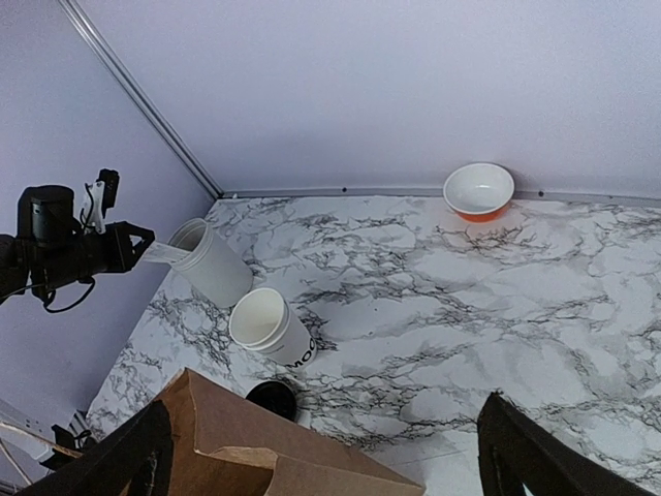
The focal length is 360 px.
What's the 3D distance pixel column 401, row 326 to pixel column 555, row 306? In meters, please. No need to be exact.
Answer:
approx 0.22 meters
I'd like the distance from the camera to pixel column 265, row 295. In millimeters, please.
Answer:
The camera is 489 millimeters from pixel column 265, row 295.
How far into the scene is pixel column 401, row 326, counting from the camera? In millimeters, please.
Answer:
Pixel column 401, row 326 sits about 502 millimeters away.
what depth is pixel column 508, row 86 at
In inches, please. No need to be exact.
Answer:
About 17 inches.
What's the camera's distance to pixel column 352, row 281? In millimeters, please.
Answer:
Maybe 594 millimeters.
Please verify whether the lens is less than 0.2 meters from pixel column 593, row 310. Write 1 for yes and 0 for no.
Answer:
0
